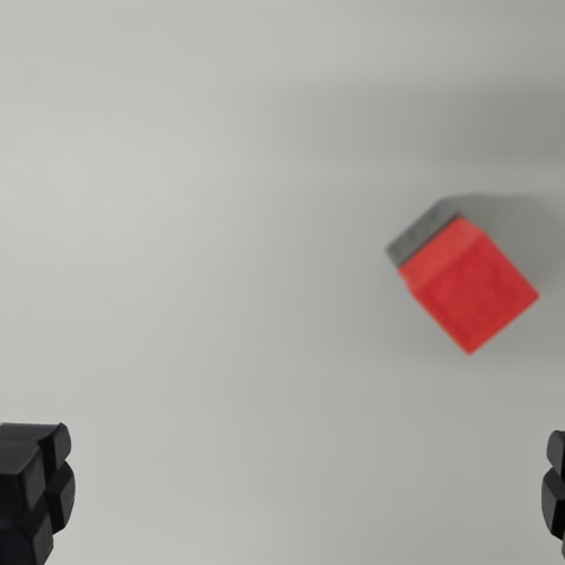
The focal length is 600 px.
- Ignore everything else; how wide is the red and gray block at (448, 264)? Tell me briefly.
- Around 2.1 in across.
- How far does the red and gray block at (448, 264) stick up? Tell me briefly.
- Its top is 4.0 in up.
